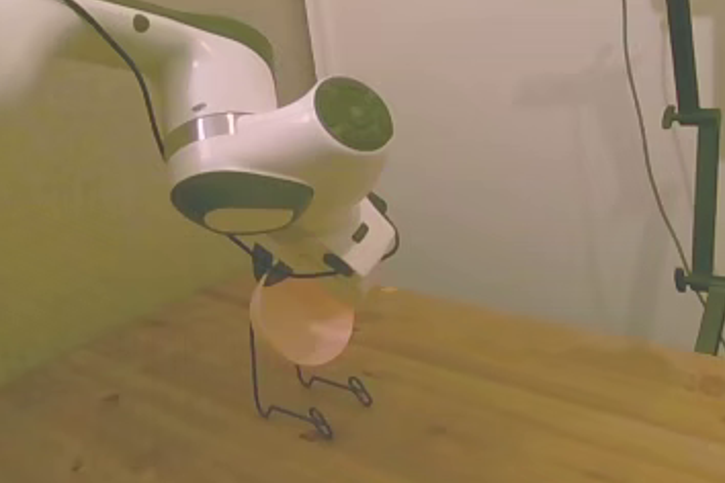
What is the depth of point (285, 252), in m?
0.797
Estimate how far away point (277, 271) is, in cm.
85.0
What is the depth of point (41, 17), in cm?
51.9
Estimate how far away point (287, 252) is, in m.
0.795
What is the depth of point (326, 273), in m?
0.782
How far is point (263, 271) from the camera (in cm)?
86.7
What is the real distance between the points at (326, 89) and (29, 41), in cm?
21.3
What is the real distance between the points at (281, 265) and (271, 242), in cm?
4.6
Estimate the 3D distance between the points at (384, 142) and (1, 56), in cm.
27.5
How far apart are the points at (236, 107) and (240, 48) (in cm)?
5.9
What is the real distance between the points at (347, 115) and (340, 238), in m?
0.153
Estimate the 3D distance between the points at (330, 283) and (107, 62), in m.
0.306
